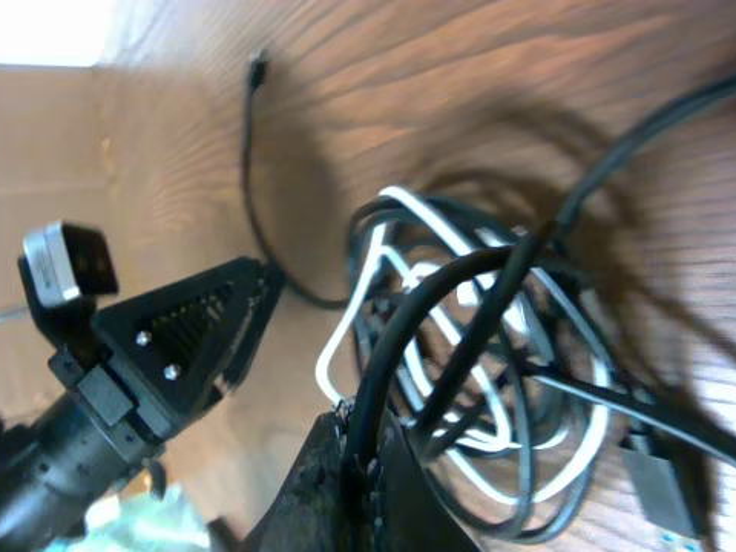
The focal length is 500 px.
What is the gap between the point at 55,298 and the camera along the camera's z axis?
0.239 meters

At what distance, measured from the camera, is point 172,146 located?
524 mm

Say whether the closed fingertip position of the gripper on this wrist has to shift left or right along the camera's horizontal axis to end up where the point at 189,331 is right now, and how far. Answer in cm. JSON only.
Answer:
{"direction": "left", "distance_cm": 7.9}

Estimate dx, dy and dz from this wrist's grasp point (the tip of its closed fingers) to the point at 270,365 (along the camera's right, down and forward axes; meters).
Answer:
(-0.074, 0.038, 0.303)

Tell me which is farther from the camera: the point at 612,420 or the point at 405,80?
the point at 405,80

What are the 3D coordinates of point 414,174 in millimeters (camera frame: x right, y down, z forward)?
(20, -43, 213)

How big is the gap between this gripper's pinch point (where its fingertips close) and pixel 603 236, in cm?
10.3

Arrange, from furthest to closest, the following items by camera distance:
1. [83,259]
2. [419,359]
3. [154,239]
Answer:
[154,239] → [83,259] → [419,359]

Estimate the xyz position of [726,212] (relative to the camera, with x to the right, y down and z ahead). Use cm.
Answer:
(8.6, -1.5, 12.3)

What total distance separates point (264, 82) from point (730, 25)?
25.7 cm

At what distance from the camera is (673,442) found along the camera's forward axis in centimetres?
14.4

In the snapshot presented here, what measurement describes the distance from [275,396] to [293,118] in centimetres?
22.4

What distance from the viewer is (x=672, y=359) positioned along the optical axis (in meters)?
0.140

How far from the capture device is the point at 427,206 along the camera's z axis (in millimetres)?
187

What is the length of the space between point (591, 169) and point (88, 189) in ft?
3.083

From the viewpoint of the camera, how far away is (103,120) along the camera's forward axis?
871 millimetres

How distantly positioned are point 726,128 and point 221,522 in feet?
2.294

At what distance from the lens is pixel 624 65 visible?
136 mm

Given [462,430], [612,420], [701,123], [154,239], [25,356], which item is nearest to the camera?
[701,123]

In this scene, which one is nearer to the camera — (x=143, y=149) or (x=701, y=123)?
(x=701, y=123)

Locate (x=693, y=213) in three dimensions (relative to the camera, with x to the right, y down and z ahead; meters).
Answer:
(0.083, -0.016, 0.129)

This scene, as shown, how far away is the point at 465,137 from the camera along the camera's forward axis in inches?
7.35

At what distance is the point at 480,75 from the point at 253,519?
0.511 m

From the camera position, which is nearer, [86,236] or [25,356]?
[86,236]

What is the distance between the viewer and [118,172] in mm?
829

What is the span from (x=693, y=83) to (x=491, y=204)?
0.071 meters

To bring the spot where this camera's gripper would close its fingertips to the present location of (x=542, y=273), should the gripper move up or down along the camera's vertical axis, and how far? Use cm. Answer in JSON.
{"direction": "up", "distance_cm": 3.5}
